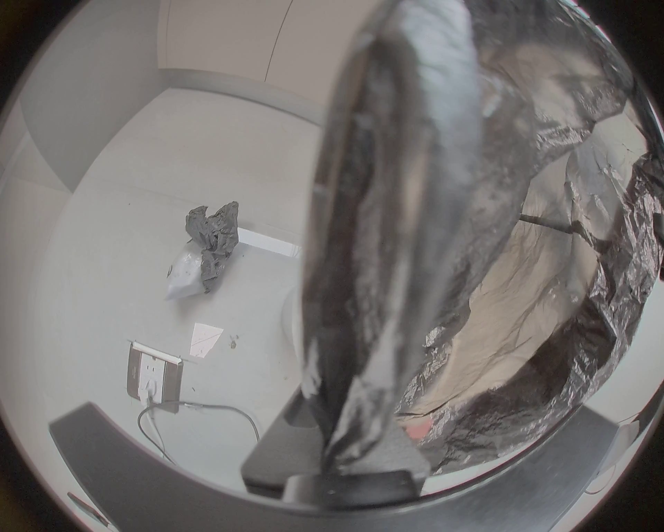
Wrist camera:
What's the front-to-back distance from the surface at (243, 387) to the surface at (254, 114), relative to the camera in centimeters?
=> 17 cm
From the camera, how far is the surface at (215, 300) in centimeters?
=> 31 cm
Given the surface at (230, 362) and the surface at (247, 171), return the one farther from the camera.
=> The surface at (247, 171)
